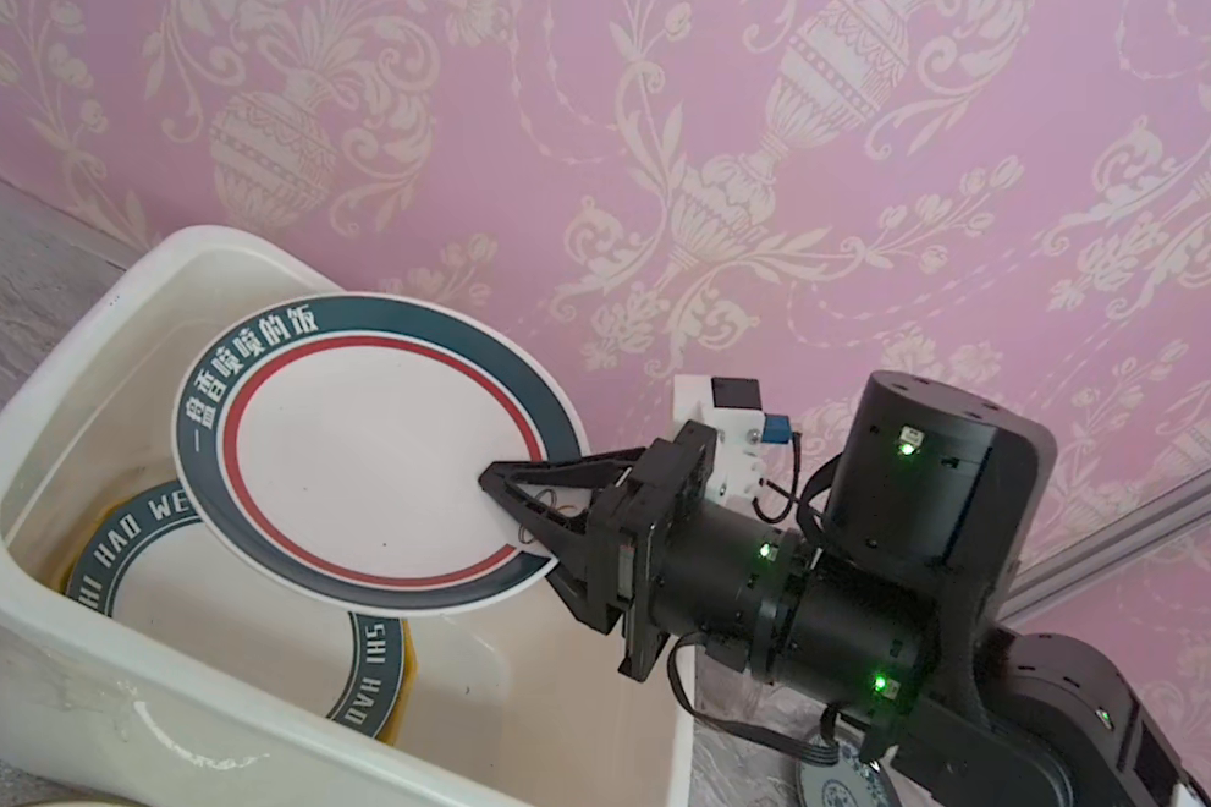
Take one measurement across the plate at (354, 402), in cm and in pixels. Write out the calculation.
True span ≈ 14.7 cm
Edges: (328, 601), (416, 301)
Span in the image = √((416 - 328)² + (601 - 301)²) = 313 px
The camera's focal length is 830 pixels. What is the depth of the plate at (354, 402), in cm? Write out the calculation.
Distance from the camera = focal length × true span / span in the image = 830 × 14.7 / 313 = 39.0 cm
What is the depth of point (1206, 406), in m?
0.79
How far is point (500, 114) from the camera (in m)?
0.56
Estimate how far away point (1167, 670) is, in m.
0.84
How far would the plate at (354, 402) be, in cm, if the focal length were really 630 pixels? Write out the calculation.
Distance from the camera = focal length × true span / span in the image = 630 × 14.7 / 313 = 29.6 cm
